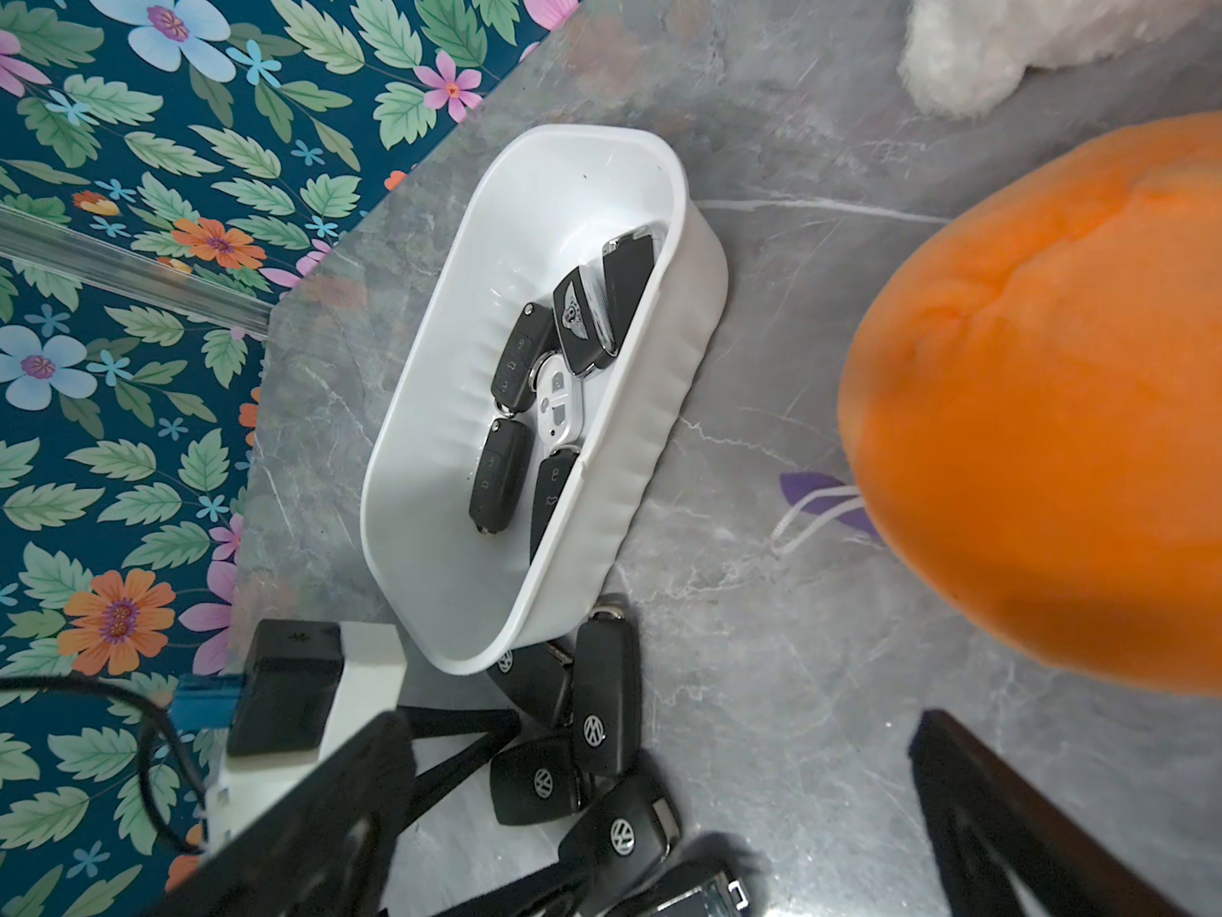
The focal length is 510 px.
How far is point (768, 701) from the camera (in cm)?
21.0
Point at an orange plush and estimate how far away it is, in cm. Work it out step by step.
Location: (1112, 398)
Opposite edges: (1097, 138), (1097, 675)
Apparent span = 675 − 138 = 537 px
Actual span ≈ 10.3 cm
Distance from the camera = focal length × actual span / apparent span = 510 × 10.3 / 537 = 9.8 cm
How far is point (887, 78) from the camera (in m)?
0.229
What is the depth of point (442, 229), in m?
0.447
